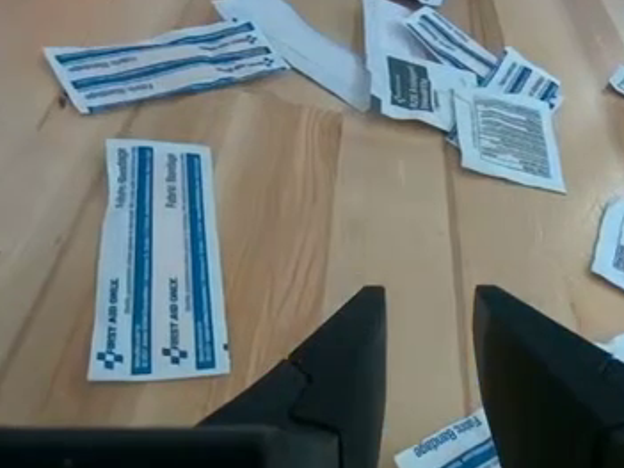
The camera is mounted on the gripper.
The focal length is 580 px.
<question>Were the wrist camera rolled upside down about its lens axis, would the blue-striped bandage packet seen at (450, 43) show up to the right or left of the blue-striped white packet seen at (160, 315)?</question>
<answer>Left</answer>
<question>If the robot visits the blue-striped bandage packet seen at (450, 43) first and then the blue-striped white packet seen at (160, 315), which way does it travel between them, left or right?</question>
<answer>Left</answer>
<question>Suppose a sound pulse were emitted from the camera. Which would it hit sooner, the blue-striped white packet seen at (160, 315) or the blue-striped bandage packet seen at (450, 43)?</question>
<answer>The blue-striped white packet</answer>
